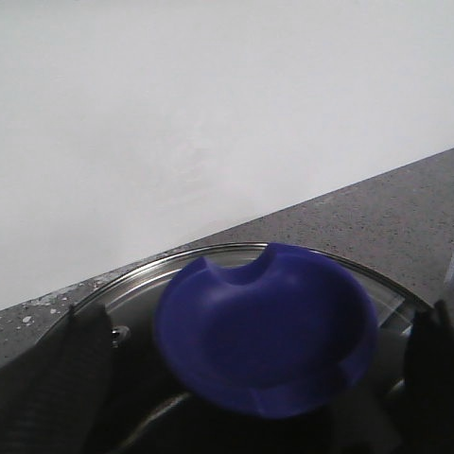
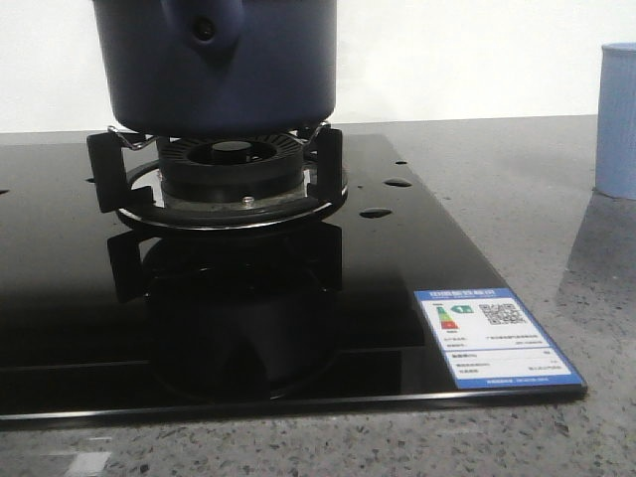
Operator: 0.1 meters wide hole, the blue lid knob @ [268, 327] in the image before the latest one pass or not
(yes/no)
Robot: yes
